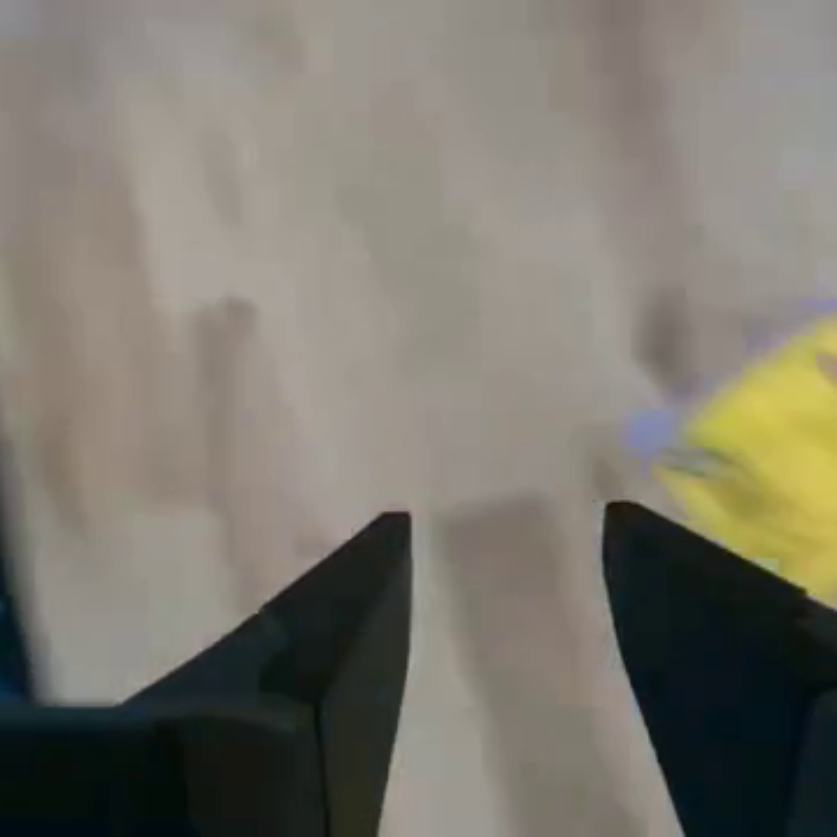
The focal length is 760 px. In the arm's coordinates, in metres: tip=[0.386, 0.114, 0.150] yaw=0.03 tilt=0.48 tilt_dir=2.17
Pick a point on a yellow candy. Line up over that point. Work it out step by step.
Yellow candy: at (835, 456)
Spot straight below the gripper: (597, 492)
Error right in the picture ~ 0.074 m
Error up in the picture ~ 0.012 m
Picture right, in the arm's axes = (cos(yaw), sin(yaw)) = (cos(0.03), sin(0.03)) = (1.000, 0.030)
Picture up, in the arm's axes = (-sin(yaw), cos(yaw)) = (-0.030, 1.000)
Move = error right * picture right + error up * picture up = 0.074 * (1.000, 0.030) + 0.012 * (-0.030, 1.000) = (0.074, 0.014) m
Target = tip + move = (0.386, 0.114) + (0.074, 0.014) = (0.460, 0.128) m
Distance to move = sqrt(0.074**2 + 0.014**2) = 0.075 m
Lined up before moving (within 0.02 m)? 0.075 >= 0.02, so no
